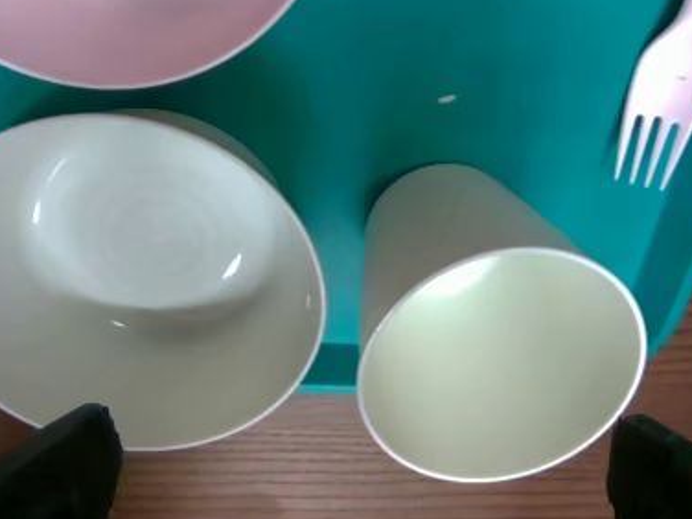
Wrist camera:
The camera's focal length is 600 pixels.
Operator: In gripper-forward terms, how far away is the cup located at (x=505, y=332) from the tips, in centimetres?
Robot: 10 cm
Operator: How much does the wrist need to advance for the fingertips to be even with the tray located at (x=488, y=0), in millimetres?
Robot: 135 mm
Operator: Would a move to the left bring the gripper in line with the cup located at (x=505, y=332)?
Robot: no
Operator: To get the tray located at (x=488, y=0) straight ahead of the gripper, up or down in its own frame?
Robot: up
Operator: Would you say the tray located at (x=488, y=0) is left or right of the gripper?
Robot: right
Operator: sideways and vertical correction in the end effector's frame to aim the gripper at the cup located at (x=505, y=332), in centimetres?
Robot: 5 cm to the right; 5 cm down
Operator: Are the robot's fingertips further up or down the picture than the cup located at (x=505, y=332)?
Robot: down
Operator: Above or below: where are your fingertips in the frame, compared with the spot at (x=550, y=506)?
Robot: above
